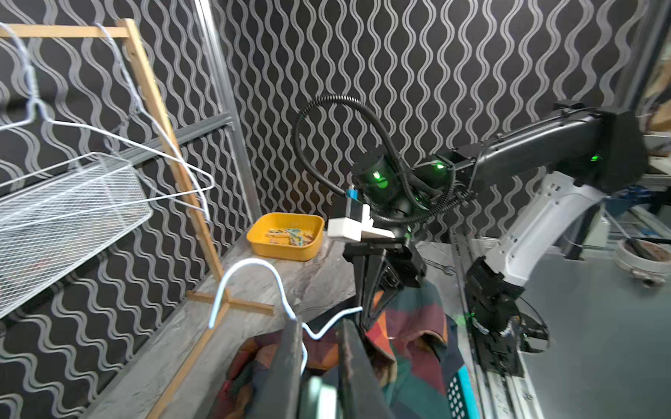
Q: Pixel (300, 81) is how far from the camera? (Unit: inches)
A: About 28 in.
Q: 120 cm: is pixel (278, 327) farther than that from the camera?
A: No.
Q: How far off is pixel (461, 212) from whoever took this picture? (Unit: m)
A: The camera is 0.78 m from pixel (461, 212).
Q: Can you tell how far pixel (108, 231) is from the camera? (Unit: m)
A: The depth is 0.41 m.
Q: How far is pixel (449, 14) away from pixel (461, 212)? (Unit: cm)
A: I'd say 49 cm.
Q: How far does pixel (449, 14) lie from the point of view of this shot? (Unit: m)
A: Close to 0.55 m.
